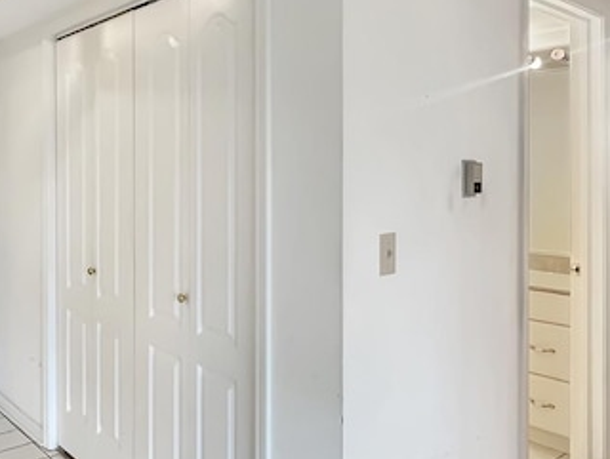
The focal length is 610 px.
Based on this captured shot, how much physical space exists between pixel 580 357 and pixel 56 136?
2.61 m

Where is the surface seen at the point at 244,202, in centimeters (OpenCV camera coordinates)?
(-19, -9, 189)

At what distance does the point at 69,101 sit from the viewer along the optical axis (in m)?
2.72

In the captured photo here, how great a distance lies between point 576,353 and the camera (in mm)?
2924

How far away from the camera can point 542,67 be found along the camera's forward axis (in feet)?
11.1

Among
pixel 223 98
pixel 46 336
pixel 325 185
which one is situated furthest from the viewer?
pixel 46 336

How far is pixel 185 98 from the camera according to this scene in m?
2.05

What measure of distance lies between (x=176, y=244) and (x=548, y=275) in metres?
1.98

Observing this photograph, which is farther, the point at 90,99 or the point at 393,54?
the point at 90,99

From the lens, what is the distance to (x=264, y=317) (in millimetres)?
1793

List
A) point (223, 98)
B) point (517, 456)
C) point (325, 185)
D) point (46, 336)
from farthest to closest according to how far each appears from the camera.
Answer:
point (46, 336)
point (517, 456)
point (223, 98)
point (325, 185)

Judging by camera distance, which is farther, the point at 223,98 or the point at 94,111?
the point at 94,111

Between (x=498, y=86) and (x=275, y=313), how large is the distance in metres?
1.08

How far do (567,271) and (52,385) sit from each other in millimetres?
2575

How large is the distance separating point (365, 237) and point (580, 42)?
1718mm

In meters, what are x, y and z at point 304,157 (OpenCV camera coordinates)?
(-0.01, -0.20, 1.65)

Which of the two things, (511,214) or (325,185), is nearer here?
(325,185)

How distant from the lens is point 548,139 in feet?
11.4

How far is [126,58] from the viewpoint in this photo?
2326 mm

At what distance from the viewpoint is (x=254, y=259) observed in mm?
1855

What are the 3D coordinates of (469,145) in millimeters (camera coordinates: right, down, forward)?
(515, -275, 2004)

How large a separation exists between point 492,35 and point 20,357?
110 inches

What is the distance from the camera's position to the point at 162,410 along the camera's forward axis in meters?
2.29
